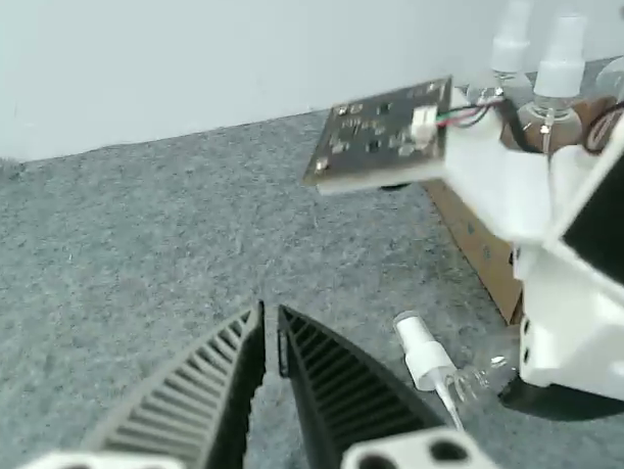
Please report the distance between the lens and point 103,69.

The depth is 388 mm.

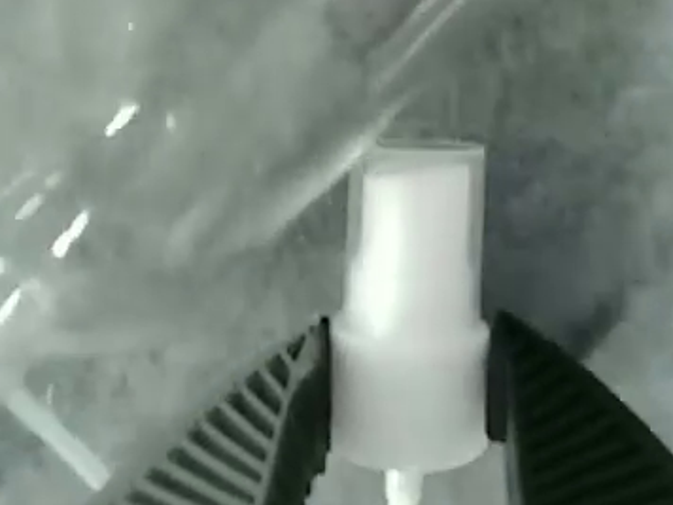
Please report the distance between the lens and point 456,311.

The depth is 123 mm.

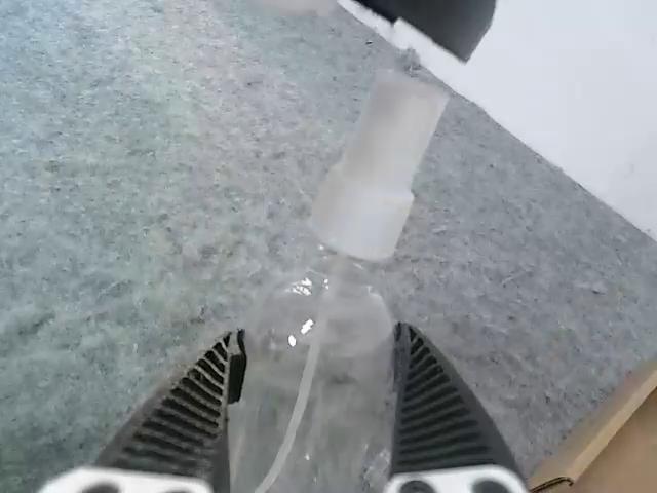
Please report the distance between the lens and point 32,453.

The depth is 196 mm.

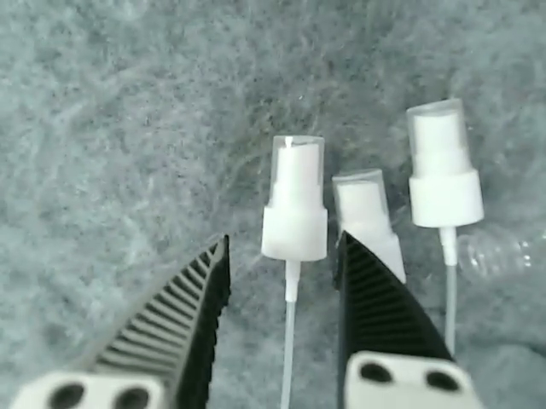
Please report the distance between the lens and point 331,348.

The depth is 146 mm.

